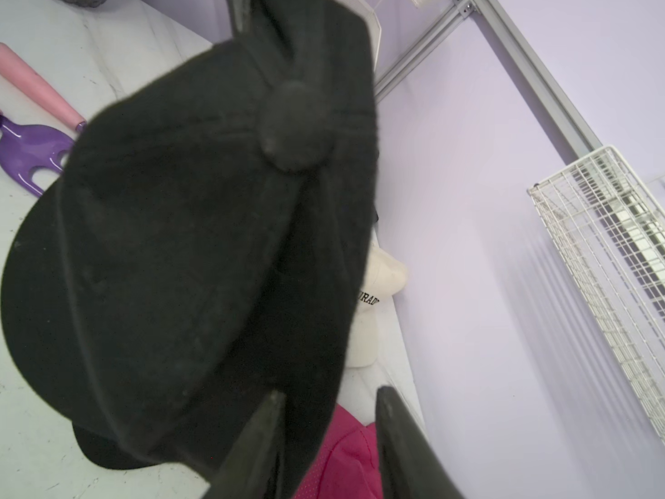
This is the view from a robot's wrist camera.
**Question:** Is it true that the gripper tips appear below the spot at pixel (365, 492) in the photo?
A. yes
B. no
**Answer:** B. no

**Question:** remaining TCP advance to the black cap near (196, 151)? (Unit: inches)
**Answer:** 0.6in.

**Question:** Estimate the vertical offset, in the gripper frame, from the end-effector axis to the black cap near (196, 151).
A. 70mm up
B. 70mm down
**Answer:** A. 70mm up

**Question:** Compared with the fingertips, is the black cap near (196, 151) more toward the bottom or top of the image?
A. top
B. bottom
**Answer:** A. top

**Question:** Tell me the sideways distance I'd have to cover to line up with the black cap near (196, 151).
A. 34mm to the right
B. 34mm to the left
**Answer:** B. 34mm to the left

